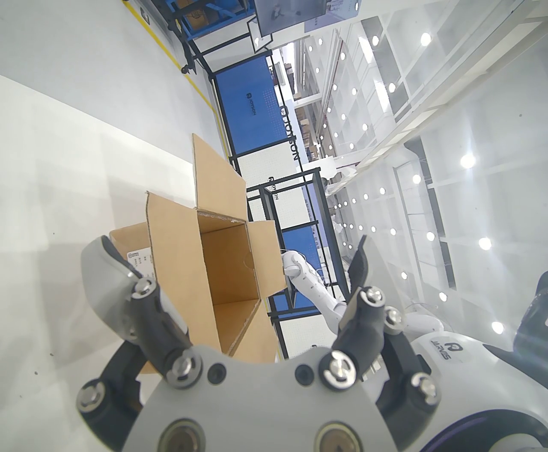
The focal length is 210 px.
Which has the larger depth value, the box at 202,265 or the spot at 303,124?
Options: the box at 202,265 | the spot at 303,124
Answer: the spot at 303,124
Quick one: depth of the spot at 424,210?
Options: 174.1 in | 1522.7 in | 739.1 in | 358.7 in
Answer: 174.1 in
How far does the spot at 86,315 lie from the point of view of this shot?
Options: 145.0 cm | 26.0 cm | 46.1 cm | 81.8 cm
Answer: 26.0 cm
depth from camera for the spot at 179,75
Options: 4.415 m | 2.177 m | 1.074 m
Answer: 2.177 m
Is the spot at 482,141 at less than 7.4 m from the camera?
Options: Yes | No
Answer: Yes
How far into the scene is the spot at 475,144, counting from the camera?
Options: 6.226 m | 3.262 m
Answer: 3.262 m
